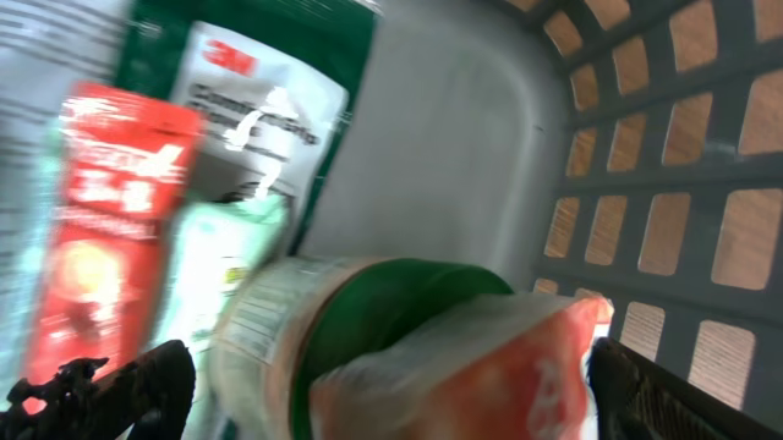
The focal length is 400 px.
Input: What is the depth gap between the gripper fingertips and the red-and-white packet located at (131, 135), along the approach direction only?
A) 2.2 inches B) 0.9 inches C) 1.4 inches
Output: C
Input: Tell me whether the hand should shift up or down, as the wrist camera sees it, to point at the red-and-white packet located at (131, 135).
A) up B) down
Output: A
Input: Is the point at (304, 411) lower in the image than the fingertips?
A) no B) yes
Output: B
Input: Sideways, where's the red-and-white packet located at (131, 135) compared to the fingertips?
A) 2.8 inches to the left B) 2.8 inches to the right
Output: A
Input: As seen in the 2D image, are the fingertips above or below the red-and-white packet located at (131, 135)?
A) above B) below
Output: B
